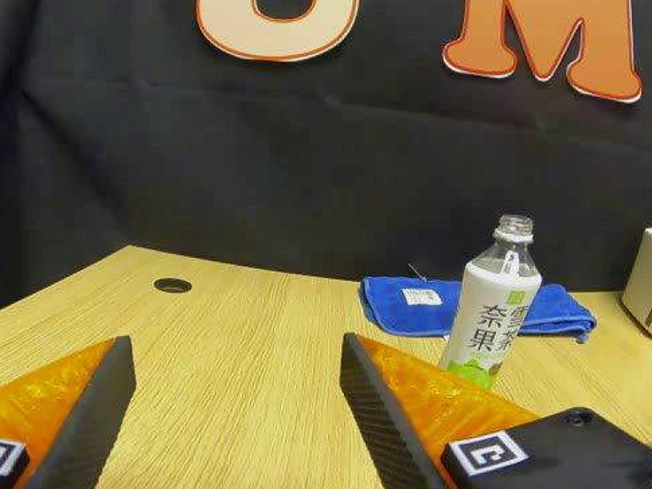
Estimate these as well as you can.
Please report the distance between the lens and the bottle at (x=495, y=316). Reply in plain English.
In this image, the depth of the bottle at (x=495, y=316) is roughly 0.307 m.
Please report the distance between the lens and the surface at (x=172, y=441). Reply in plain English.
In this image, the depth of the surface at (x=172, y=441) is roughly 0.307 m.
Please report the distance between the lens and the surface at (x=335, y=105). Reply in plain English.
In this image, the depth of the surface at (x=335, y=105) is roughly 0.692 m.
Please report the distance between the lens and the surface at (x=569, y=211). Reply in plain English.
In this image, the depth of the surface at (x=569, y=211) is roughly 0.762 m.
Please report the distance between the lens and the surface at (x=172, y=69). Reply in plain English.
In this image, the depth of the surface at (x=172, y=69) is roughly 0.682 m.
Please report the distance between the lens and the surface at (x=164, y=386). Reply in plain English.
In this image, the depth of the surface at (x=164, y=386) is roughly 0.382 m.
